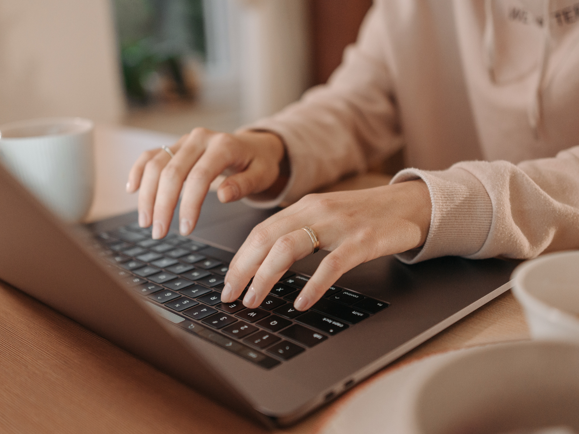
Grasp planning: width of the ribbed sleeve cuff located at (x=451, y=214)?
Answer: About 3.4 inches across.
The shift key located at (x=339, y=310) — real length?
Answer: I'd put the shift key located at (x=339, y=310) at 1.6 inches.
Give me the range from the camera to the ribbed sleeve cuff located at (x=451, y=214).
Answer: It's roughly 23.9 inches from the lens.
